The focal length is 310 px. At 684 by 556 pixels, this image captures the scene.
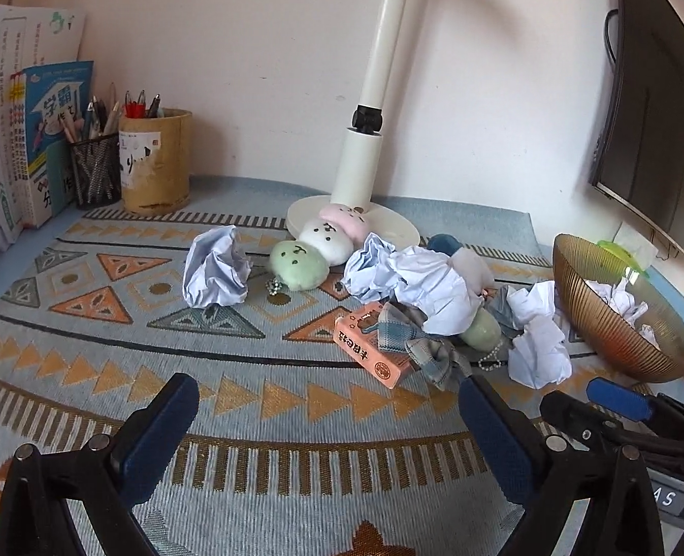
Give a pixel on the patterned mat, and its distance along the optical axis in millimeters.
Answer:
(279, 481), 128 millimeters

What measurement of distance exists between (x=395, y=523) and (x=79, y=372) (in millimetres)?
206

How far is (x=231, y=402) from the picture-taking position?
0.160m

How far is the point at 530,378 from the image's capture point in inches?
8.02

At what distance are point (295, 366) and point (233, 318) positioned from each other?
0.199 feet

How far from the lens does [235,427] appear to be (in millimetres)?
149

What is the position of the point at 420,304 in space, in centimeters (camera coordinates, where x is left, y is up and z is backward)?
(-5.1, -1.7, -19.7)

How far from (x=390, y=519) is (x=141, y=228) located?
35.2 cm

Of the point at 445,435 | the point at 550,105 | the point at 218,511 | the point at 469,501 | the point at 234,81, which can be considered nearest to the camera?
the point at 218,511

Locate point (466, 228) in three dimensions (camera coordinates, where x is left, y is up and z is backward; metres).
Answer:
(-0.199, 0.079, -0.468)

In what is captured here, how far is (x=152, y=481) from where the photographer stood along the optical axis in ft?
0.195

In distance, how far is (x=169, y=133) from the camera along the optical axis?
28.1cm

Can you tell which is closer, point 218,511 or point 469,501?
point 218,511

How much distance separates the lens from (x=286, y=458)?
0.140 meters

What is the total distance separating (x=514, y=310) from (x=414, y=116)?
0.297 meters

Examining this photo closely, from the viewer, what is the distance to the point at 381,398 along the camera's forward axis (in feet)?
0.606

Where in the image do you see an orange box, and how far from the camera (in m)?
(370, 348), 0.193 m

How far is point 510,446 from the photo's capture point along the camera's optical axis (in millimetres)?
67

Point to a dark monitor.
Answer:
(660, 125)

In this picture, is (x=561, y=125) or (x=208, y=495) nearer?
(x=208, y=495)
